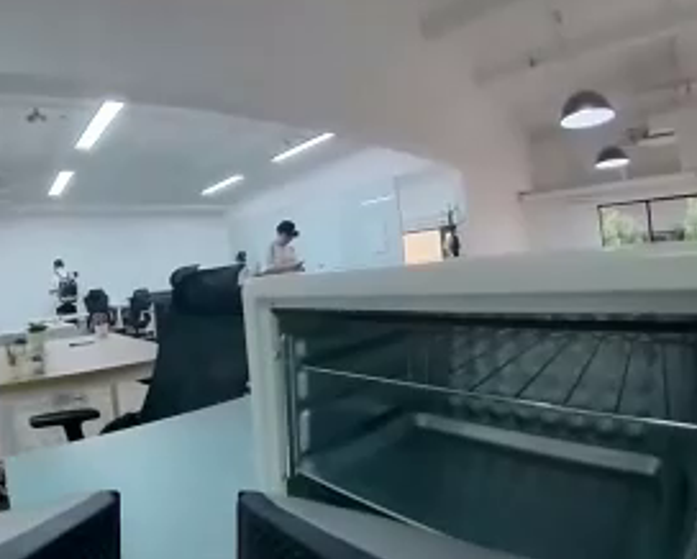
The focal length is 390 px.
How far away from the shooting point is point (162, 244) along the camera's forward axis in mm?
4861

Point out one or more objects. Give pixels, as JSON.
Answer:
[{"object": "oven", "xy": [567, 403]}]

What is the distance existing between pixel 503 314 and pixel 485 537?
16.9cm

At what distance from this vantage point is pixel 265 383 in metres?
0.342

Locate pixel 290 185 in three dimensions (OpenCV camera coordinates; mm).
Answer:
(-758, -1326, 5460)

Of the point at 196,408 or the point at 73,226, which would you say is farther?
the point at 73,226

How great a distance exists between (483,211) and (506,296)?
549.2 centimetres

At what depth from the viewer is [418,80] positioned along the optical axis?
13.859 feet

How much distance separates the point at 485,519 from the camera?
0.290 metres

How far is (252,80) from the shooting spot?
2.565 metres

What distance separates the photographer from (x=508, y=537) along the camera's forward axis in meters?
0.263

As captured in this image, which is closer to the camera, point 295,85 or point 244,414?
point 244,414

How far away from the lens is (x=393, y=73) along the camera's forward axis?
3.893 m

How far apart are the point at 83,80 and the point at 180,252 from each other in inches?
140.49

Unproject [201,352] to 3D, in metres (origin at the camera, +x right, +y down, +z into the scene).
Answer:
(-0.461, 0.238, 1.170)

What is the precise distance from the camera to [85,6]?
1.529m

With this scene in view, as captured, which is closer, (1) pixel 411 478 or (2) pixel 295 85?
(1) pixel 411 478

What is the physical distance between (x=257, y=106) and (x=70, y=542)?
9.598ft
